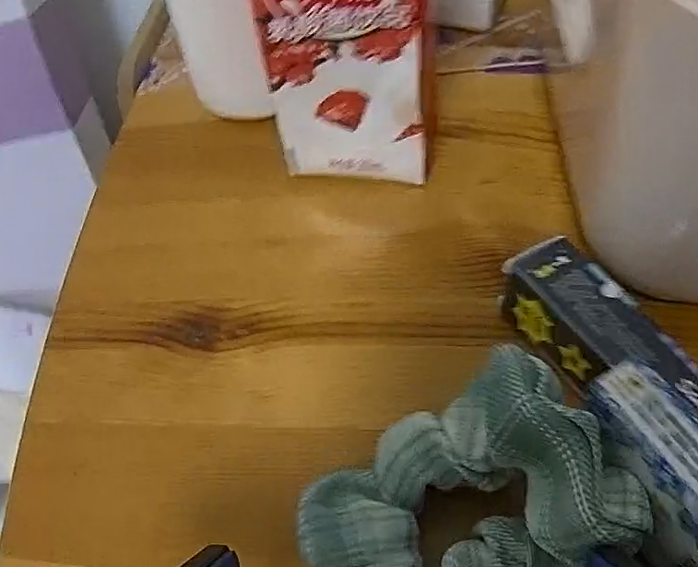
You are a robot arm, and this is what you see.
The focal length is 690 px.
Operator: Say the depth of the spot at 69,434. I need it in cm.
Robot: 22.1 cm
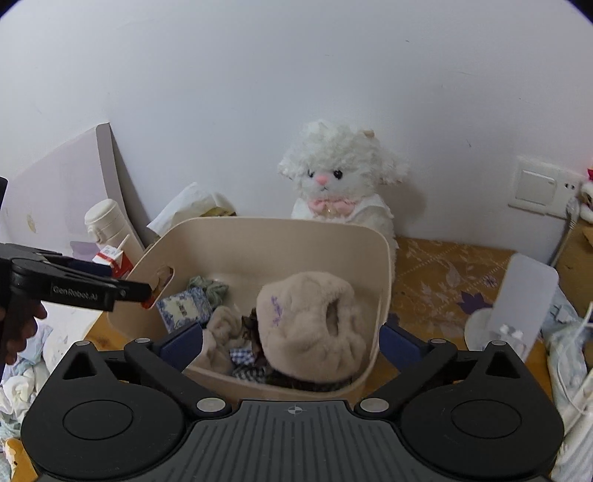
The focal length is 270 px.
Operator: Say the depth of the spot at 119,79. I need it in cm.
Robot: 37.7 cm
